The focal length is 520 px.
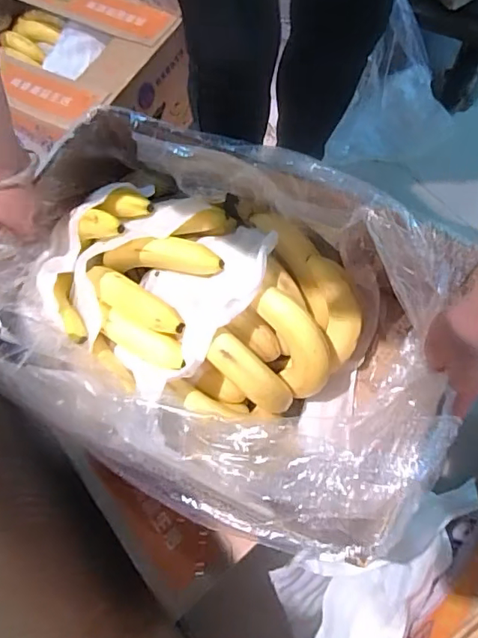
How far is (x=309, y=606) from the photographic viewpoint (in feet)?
2.239

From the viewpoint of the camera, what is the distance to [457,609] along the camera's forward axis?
62.0 cm

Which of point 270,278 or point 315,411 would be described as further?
point 315,411

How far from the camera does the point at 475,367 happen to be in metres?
0.435

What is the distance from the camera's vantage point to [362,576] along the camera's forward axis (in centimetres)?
60.2

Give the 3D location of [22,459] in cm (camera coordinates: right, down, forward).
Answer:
(-24.6, 15.3, 63.6)

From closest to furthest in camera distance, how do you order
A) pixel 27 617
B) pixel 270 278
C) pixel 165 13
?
pixel 27 617 < pixel 270 278 < pixel 165 13

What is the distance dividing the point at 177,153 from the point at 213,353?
222mm

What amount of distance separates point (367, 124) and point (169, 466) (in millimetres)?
885

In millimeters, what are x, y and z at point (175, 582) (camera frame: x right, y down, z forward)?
(-66, 281, 616)

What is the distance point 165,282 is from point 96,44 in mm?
637

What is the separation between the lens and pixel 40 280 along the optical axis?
0.563 m

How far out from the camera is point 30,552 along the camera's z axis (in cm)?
52.3

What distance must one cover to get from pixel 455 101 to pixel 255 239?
0.707m

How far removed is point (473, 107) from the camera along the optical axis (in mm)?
957

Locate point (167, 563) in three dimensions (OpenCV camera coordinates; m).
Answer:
(-0.076, 0.264, 0.622)

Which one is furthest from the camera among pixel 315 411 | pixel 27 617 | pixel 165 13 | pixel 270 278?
pixel 165 13

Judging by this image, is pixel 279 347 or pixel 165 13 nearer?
pixel 279 347

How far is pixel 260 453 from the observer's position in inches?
16.67

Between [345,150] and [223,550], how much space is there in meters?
0.776

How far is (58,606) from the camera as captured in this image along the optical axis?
50.2 centimetres

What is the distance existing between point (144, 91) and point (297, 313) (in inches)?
22.31

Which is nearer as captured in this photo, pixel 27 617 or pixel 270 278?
pixel 27 617
